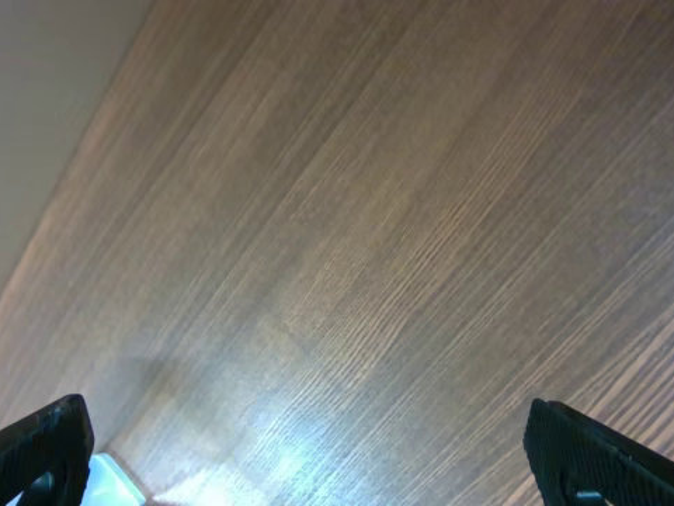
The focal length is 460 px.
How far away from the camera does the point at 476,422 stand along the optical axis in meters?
0.31

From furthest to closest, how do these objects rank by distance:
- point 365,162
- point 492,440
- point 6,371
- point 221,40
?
point 6,371
point 221,40
point 365,162
point 492,440

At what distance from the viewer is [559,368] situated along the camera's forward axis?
293 millimetres

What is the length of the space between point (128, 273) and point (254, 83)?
8.48 inches

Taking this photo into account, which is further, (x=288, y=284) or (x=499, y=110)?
(x=288, y=284)

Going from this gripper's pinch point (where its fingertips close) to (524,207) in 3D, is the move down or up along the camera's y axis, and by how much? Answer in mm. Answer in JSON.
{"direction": "up", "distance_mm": 65}

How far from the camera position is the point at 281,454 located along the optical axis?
359 mm

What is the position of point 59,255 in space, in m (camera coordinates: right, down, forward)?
(-0.295, 0.002, 0.470)

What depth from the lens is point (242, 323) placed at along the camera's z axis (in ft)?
1.25

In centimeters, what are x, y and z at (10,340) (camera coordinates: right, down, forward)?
(-36.4, 9.8, 49.0)

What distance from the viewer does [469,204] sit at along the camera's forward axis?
1.052ft

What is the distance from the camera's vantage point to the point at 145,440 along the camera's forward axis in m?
0.41

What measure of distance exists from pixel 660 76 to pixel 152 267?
41.6cm

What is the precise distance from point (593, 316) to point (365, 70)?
239 mm

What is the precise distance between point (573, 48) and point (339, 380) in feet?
0.92

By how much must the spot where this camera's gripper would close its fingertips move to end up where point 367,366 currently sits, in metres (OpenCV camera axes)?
(0.026, 0.049, 0.244)

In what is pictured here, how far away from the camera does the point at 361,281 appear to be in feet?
1.13

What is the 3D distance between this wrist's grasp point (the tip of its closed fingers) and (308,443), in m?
0.28

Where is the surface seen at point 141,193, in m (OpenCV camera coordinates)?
(-0.191, -0.058, 0.435)

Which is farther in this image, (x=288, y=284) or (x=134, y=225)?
(x=134, y=225)

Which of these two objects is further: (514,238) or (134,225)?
(134,225)

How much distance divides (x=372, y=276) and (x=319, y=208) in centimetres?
6.9

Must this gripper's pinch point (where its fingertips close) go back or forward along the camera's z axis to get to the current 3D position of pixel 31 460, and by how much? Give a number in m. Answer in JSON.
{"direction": "back", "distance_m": 0.022}

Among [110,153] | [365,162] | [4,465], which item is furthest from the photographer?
[110,153]

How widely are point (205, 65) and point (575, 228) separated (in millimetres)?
339

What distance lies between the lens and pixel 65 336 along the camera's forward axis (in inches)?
18.06

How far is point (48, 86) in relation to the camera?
42.4 cm
